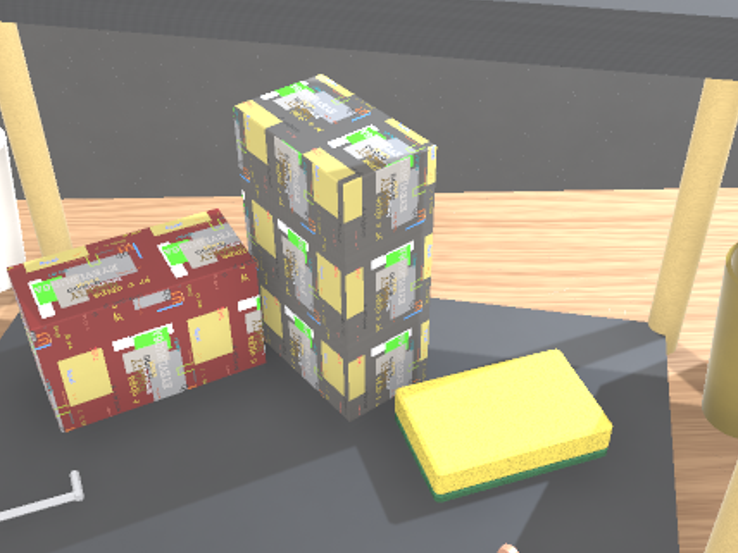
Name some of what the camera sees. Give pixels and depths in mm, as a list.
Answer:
- hex key (43,503): 521 mm
- box (140,316): 543 mm

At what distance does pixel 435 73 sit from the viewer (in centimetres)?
109.2

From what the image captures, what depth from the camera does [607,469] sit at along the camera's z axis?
54.2 cm

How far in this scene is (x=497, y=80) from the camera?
3.606ft

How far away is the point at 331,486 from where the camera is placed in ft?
1.752

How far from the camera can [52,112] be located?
1.113m

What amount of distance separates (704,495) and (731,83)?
0.744ft

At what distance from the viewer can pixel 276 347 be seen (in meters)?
0.613

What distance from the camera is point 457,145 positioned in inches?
45.31

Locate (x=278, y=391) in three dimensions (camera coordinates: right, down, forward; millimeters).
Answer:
(-54, 70, 591)

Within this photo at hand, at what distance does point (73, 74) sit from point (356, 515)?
0.735 meters

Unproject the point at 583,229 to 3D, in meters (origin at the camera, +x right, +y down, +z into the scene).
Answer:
(0.163, -0.035, 0.747)

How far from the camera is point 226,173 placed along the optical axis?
3.831ft
